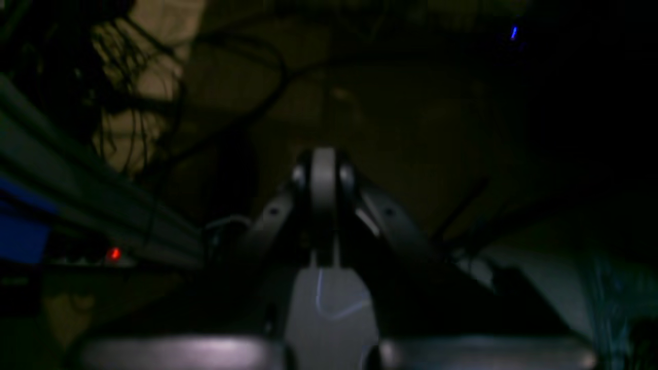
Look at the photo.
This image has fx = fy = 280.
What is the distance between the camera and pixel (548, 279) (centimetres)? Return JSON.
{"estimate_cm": 43.1}
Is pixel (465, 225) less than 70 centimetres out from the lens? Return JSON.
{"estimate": true}
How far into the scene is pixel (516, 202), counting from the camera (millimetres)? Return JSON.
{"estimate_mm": 461}
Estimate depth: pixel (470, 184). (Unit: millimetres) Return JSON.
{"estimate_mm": 469}
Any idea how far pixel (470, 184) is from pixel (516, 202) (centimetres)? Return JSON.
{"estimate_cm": 7.9}
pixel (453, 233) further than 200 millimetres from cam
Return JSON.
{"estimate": true}
